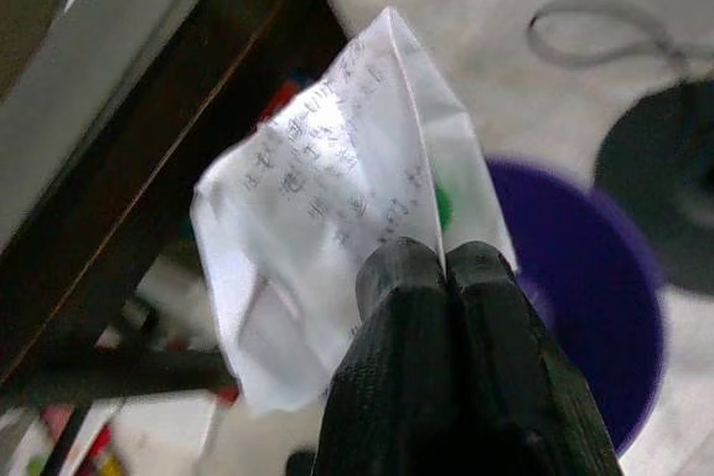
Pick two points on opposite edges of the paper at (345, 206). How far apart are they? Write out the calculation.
Physical size ≈ 9.3 cm
Edges: (212, 299), (470, 121)
Apparent size = √((470 − 212)² + (299 − 121)²) = 313 px
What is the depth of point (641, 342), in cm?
39.8
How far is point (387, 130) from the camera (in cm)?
12.3
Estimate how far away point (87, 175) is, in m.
0.309
